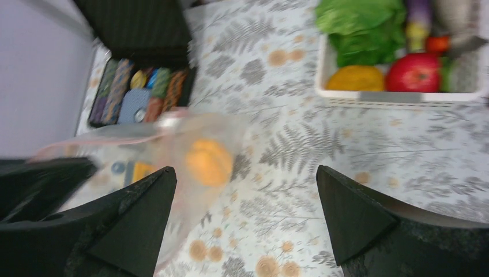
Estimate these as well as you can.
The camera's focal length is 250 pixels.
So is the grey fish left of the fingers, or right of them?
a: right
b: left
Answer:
a: right
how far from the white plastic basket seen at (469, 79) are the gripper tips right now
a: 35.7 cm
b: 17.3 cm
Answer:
a: 35.7 cm
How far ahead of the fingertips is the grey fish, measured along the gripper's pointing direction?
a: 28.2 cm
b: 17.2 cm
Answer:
a: 28.2 cm
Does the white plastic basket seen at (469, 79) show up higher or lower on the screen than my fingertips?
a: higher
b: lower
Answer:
a: higher
